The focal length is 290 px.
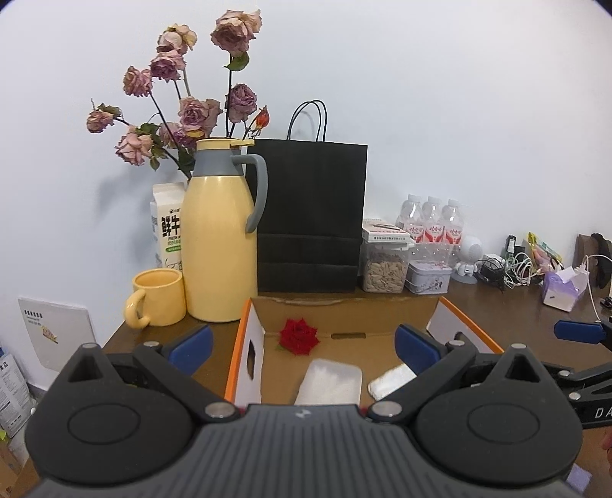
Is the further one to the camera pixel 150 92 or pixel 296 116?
pixel 296 116

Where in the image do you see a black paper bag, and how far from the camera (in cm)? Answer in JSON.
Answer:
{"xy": [310, 218], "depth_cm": 60.2}

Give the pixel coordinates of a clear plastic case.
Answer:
[331,381]

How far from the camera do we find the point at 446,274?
643 millimetres

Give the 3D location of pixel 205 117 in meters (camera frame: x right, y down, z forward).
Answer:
(-0.172, -0.240, 0.433)

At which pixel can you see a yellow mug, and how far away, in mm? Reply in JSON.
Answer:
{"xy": [157, 302], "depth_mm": 435}

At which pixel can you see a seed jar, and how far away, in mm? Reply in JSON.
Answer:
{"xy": [384, 264], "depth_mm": 624}

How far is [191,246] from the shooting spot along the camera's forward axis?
0.450 meters

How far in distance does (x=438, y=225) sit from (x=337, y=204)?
31.3 centimetres

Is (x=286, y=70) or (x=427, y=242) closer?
(x=286, y=70)

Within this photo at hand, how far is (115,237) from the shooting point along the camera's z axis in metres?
0.679

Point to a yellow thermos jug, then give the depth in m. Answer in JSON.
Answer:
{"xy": [220, 233], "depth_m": 0.444}

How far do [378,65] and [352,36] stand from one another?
10.6cm

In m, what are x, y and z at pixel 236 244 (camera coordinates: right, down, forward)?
(-0.111, -0.018, 0.461)

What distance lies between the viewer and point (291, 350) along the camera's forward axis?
16.07 inches

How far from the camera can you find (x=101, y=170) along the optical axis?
2.045 feet

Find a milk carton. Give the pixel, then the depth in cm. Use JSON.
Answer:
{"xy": [166, 226], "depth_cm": 51.0}

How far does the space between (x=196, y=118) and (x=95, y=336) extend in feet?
2.661

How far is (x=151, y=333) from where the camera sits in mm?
427

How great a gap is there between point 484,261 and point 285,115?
0.697 m

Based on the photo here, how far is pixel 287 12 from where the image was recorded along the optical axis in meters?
0.544

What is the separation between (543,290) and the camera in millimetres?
601

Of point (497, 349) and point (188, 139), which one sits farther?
point (188, 139)
